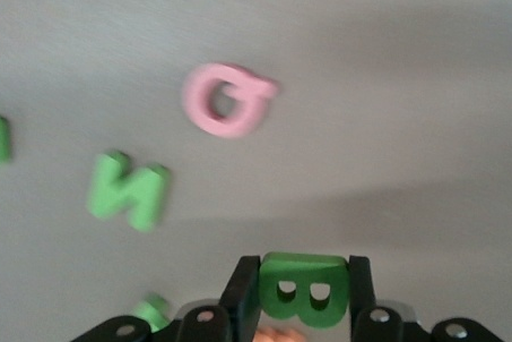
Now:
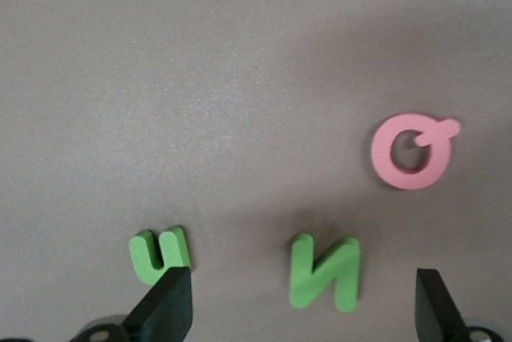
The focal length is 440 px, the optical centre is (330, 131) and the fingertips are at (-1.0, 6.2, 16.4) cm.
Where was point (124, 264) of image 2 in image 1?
out of view
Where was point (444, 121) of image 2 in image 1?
[263, 83]
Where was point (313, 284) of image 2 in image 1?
[114, 200]
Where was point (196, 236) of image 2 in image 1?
[16, 130]
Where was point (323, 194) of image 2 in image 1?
[139, 119]
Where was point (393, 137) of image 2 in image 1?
[209, 84]
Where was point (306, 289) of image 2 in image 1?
[108, 203]
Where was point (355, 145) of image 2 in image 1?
[173, 82]
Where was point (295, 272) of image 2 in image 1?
[99, 186]
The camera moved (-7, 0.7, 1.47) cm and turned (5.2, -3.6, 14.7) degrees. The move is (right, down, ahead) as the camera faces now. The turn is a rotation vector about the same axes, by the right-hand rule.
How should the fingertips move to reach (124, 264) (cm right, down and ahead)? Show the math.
Same point in image 1: out of view, so can't triangulate
Depth by eye ≈ 20.6 cm
Right of the camera = (x - centre x) × depth / focal length = (124 - 330) × 20.6 / 440 = -9.6 cm
Down from the camera = (y - centre y) × depth / focal length = (264 - 131) × 20.6 / 440 = 6.2 cm
Offset = (right, down, depth) - fingertips = (-9.6, 6.2, 20.6) - (-1.0, 6.2, 16.4) = (-8.6, 0.0, 4.2) cm
Between the fingers? no
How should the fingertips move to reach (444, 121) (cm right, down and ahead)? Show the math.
Same point in image 1: (263, 83)
Lens distortion: small
Corrected for the turn = (263, 83) rotated by (-5.2, 3.6, -14.7) degrees = (286, 138)
Parallax in x = 286 - 444 = -158 px
Pixels from centre = 286 - 330 = -44 px
Depth = (focal length × move right - pixels from centre × move ahead) / parallax = (440 × (-7) - (-44) × 1.47) / (-158) = (-3080 - (-64.68)) / (-158) = -3015.32 / (-158) = 19.1 cm
Right of the camera = (x - centre x) × depth / focal length = (444 - 330) × 19.1 / 440 = 4.9 cm
Down from the camera = (y - centre y) × depth / focal length = (121 - 131) × 19.1 / 440 = -0.4 cm
Offset = (right, down, depth) - fingertips = (4.9, -0.4, 19.1) - (-1.0, 6.2, 16.4) = (5.9, -6.6, 2.7) cm
Between the fingers? no
